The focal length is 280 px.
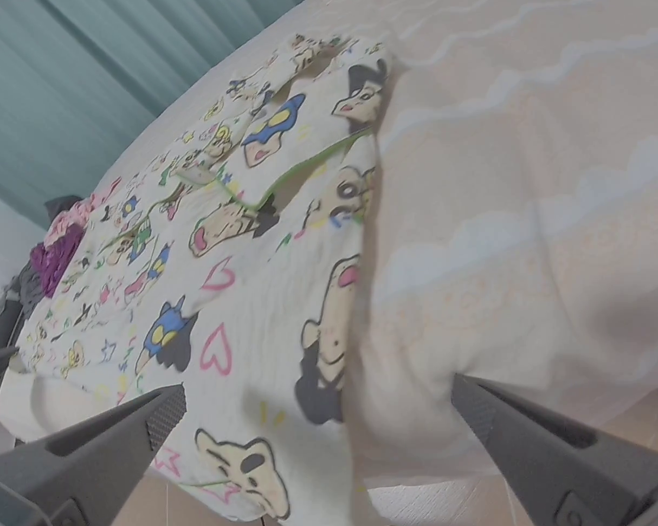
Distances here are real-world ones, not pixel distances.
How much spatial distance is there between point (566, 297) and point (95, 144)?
89.48 inches

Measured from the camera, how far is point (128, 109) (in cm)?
133.2

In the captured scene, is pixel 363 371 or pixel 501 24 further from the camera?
pixel 501 24

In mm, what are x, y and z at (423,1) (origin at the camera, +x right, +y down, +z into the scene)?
(114, -299, 240)

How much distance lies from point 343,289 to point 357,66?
0.471ft

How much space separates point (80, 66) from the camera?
1.040 meters

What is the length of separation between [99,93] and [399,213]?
2040mm

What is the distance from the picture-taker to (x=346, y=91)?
15.3 centimetres

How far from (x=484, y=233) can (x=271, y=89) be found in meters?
0.257

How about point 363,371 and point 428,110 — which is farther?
point 428,110

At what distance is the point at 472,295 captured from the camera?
86mm

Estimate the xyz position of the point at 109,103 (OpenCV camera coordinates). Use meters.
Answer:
(-1.345, -0.974, 1.267)

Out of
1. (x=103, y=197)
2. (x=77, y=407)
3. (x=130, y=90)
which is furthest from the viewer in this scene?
(x=130, y=90)

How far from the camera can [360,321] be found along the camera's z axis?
10.0 centimetres

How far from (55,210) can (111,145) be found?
1.067 m

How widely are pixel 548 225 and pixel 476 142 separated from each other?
50mm

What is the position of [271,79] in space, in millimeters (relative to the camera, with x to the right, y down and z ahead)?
(-60, -195, 259)

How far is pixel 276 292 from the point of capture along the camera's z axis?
0.119 m

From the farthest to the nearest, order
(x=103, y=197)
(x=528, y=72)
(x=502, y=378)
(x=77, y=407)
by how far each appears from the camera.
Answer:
1. (x=103, y=197)
2. (x=77, y=407)
3. (x=528, y=72)
4. (x=502, y=378)

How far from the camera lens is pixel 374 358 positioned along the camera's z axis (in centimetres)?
9.4

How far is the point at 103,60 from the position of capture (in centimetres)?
106.9

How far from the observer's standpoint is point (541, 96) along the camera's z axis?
0.103 metres

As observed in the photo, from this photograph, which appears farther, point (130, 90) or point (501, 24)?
point (130, 90)
